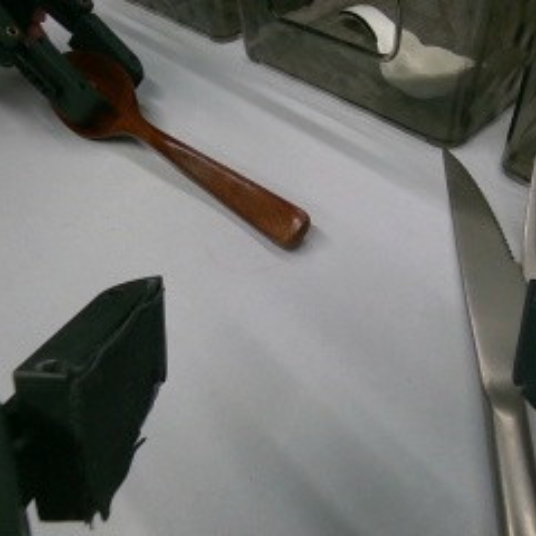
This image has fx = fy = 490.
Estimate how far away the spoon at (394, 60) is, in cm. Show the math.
True span ≈ 2.3 cm
Opposite edges: (385, 79), (410, 32)
Span in pixels = √((410 - 385)² + (79 - 32)²) = 53 px
Depth = focal length · true span / span in pixels = 490 · 2.3 / 53 = 21.3 cm
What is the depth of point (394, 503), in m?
0.123
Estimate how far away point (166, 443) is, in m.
0.139
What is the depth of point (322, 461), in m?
0.132
